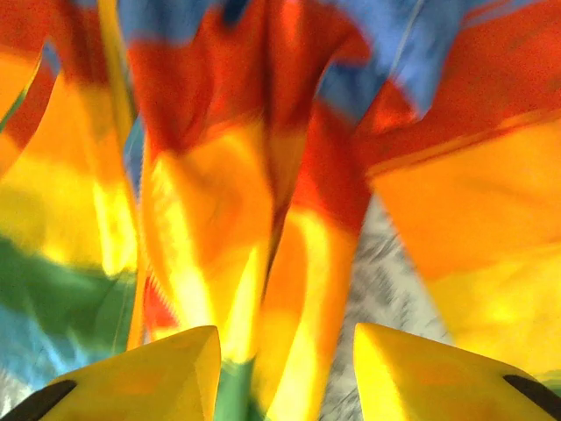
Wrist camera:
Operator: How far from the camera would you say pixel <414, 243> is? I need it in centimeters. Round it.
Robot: Its depth is about 17 centimeters.
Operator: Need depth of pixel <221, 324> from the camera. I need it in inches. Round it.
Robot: Roughly 7 inches.
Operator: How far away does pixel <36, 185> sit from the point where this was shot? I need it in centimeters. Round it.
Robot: Around 22 centimeters.
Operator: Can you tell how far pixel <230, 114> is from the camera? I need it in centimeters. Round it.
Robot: Estimated at 15 centimeters.
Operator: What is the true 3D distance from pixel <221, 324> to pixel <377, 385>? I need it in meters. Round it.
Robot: Around 0.12 meters, point to point.
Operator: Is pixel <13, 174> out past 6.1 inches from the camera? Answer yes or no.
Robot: yes
